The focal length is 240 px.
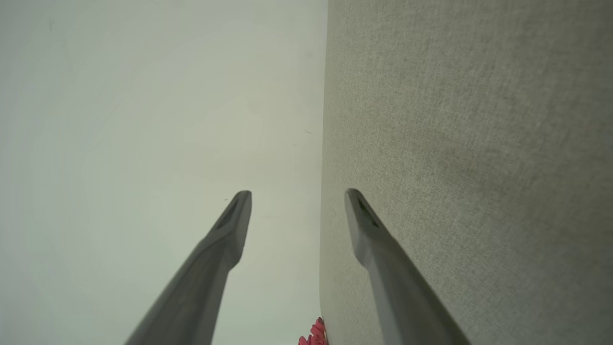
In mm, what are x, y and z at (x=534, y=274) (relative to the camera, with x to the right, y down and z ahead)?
(101, 38, 101)

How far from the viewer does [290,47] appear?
1.616 feet

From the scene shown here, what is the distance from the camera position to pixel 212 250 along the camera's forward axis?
0.078 metres

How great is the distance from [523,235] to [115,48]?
659 millimetres

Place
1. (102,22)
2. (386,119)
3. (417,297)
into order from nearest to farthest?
(417,297), (386,119), (102,22)

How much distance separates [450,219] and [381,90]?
116mm

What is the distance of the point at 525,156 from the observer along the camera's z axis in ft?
0.323

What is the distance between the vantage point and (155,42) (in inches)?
17.90

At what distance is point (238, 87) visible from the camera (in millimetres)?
497

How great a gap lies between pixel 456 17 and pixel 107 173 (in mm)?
654

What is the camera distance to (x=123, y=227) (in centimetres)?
55.4

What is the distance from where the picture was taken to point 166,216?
0.563 m

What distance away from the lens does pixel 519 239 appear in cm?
10.6

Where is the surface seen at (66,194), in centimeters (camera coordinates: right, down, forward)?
(-54.2, 0.9, 50.6)

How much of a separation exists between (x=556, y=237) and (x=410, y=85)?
11.7 centimetres

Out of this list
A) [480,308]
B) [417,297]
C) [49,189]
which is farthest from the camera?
[49,189]

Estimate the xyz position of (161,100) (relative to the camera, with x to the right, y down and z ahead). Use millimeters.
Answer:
(-306, -187, 483)

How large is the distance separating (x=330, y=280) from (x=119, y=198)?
0.506m

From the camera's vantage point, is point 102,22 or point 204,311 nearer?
point 204,311

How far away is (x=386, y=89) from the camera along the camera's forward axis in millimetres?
187

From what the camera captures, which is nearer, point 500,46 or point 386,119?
point 500,46

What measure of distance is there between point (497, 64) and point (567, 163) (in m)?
0.051

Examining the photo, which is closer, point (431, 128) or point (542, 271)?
point (542, 271)
